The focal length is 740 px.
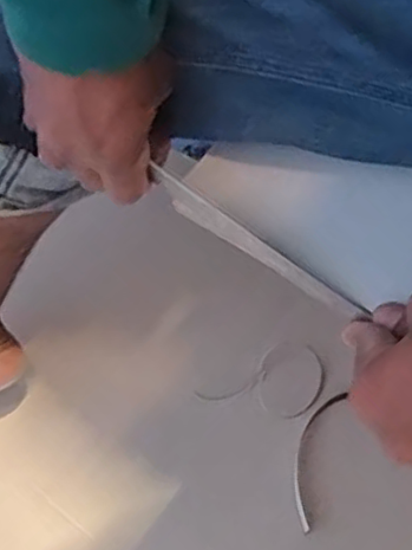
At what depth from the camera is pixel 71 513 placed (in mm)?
712

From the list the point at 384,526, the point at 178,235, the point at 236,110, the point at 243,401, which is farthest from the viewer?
the point at 178,235

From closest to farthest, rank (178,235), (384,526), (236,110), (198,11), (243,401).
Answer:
(198,11), (236,110), (384,526), (243,401), (178,235)

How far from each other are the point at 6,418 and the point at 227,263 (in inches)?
10.97

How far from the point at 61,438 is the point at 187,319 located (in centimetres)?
17.5

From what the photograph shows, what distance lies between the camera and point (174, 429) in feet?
2.441

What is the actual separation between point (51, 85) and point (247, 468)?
452 millimetres

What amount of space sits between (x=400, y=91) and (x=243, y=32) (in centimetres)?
8.6

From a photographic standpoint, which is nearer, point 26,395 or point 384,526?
point 384,526

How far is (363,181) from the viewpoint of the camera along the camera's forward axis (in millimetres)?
447

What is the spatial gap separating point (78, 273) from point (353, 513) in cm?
37.6

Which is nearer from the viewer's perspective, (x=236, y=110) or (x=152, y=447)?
(x=236, y=110)

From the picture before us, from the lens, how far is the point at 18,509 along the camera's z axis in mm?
721

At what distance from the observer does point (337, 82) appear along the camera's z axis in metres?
0.371

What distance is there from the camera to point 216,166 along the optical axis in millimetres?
459

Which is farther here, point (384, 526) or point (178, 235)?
point (178, 235)

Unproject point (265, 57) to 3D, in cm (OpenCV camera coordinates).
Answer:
(3.1, -11.3, 38.1)

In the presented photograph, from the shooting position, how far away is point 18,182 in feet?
1.543

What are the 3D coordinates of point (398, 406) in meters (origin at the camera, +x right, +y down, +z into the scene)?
(0.082, 0.055, 0.308)

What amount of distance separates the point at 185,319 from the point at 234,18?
45.9 cm

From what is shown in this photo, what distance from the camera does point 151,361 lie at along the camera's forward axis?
78.0 cm

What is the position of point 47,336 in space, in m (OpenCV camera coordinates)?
(-0.167, 0.065, 0.794)

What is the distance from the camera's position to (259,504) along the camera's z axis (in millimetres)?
692
